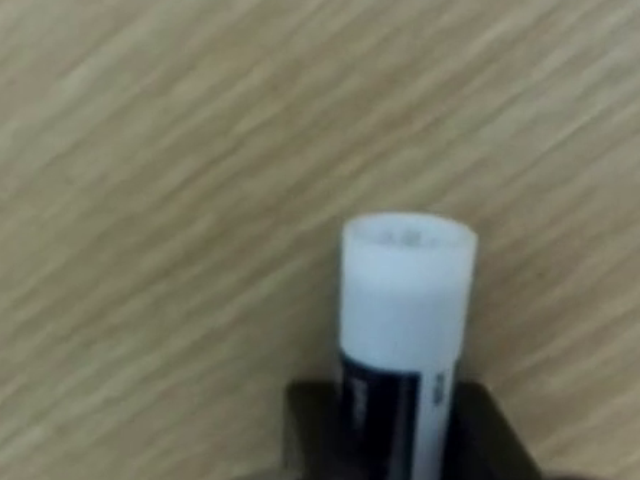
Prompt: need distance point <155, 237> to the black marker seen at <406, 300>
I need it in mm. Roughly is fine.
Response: 40 mm

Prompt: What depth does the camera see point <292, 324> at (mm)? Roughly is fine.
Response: 166 mm

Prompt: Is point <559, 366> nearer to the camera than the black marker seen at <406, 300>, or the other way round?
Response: the black marker seen at <406, 300>

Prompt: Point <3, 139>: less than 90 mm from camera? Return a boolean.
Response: false

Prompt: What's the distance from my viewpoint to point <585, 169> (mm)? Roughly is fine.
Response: 165 mm

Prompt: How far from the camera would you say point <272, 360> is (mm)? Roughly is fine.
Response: 168 mm

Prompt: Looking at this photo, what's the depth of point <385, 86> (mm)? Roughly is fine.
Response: 156 mm

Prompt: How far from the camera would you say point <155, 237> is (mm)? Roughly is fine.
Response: 158 mm

